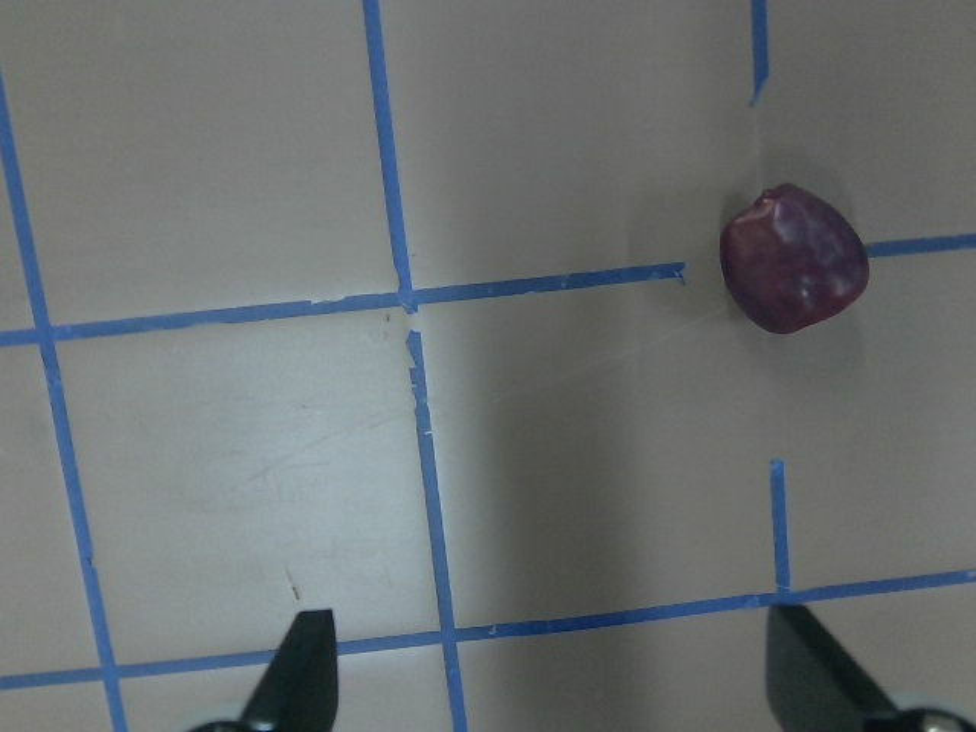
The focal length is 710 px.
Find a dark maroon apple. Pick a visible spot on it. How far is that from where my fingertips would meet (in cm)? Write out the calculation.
Where the fingertips would meet: pixel (546, 622), depth ≈ 16.0 cm
Dark maroon apple: pixel (795, 258), depth ≈ 41.4 cm
Forward = object depth - fingertip depth = 41.4 - 16.0 = 25.4 cm
Right of the fingertips ≈ 16.5 cm
Down from the fingertips ≈ -12.2 cm
Distance = √(forward² + right² + down²) = √(25.4² + 16.5² + (-12.2)²) = 32.7 cm
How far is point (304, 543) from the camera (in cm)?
48.7
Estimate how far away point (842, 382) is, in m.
0.484
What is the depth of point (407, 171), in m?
0.455
